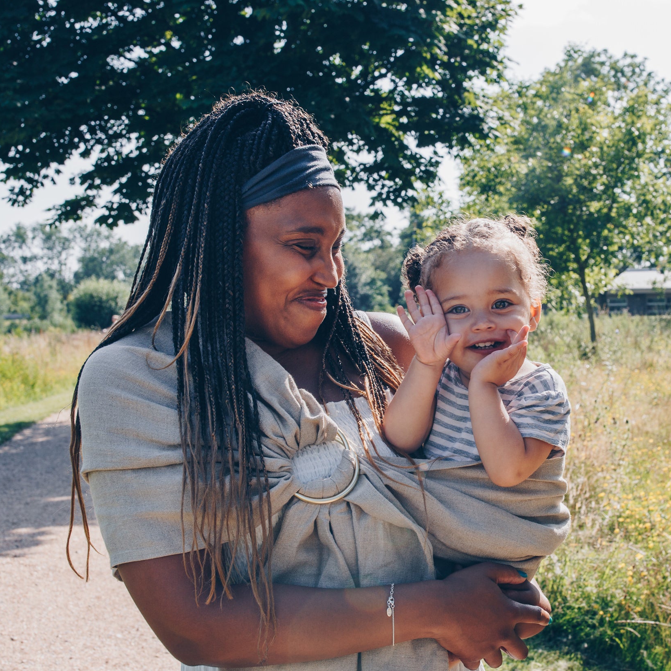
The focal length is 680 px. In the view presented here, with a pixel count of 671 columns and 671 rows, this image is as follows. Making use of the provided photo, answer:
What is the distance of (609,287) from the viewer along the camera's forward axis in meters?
16.0

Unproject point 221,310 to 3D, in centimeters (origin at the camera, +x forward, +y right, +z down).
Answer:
(154, -26, -6)

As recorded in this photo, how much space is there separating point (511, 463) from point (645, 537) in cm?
355

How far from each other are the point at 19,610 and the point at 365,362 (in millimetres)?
3959

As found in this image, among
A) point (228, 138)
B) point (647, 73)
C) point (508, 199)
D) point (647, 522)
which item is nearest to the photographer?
point (228, 138)

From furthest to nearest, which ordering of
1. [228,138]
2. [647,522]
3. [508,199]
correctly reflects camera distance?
[508,199], [647,522], [228,138]

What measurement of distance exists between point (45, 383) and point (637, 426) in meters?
12.8

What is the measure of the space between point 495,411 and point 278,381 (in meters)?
0.50

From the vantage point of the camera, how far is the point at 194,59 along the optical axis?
348 inches

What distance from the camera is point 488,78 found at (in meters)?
9.95

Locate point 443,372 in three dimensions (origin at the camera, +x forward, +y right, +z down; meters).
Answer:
(1.82, 0.29, 0.10)

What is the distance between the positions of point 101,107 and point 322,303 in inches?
365

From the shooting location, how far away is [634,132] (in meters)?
14.1

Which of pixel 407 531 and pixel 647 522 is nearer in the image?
pixel 407 531

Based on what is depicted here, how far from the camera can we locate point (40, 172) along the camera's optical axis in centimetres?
1019

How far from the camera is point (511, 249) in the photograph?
5.80 feet

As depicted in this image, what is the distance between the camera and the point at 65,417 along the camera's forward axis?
12.4 metres

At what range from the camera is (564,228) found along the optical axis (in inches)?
578

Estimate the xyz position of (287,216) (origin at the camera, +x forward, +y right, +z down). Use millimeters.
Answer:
(1572, -110, -272)

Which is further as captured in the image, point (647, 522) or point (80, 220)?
point (80, 220)

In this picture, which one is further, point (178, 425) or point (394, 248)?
point (394, 248)

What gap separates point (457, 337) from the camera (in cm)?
165

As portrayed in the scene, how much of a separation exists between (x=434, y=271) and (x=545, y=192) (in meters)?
13.9
